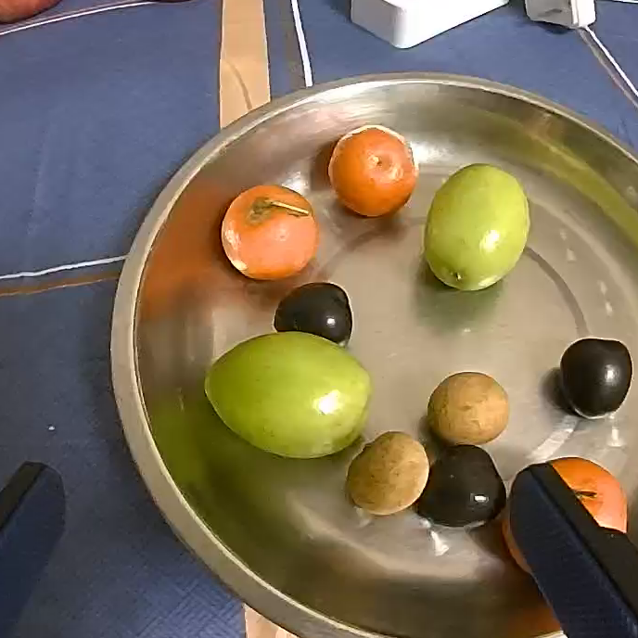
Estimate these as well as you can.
[request] If the robot shifts sideways to the camera's left, does it go toward or away from the steel bowl @ (618, 261)?
[reply] Away from
[request] Suppose a sheet of paper hides the photo's left half. Would most of the steel bowl @ (618, 261) be hidden?
[reply] No
